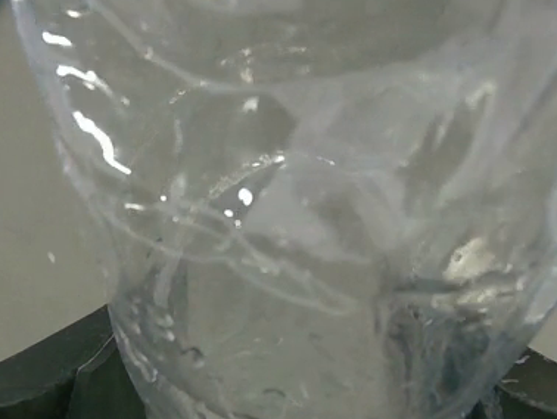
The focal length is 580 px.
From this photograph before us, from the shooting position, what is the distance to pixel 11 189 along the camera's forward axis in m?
0.348

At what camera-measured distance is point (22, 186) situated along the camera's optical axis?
348 millimetres

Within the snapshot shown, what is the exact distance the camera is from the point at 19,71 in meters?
0.363

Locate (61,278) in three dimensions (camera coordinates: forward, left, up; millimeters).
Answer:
(335, 127, -40)

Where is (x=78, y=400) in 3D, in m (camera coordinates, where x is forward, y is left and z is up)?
(0.077, 0.027, -0.026)

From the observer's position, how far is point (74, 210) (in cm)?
34.2

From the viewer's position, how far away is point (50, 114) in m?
0.350

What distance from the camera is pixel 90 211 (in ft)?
1.119

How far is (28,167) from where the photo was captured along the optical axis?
35.0 cm

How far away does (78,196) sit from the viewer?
0.343 metres

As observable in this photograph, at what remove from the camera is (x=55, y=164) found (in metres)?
0.349
